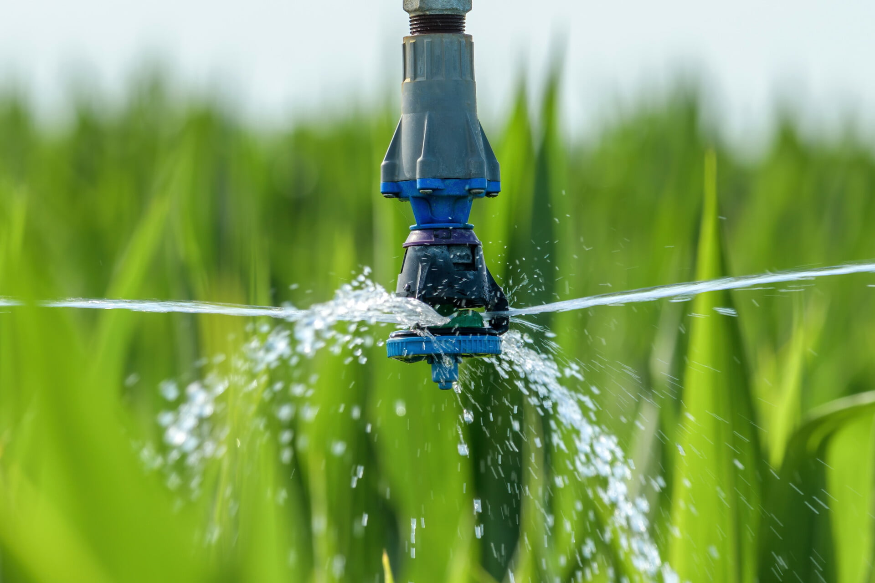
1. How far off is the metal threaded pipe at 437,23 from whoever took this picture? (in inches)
about 25.7 in
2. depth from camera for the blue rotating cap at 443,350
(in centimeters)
about 65.0 cm
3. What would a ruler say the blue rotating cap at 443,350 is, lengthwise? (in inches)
about 2.2 in
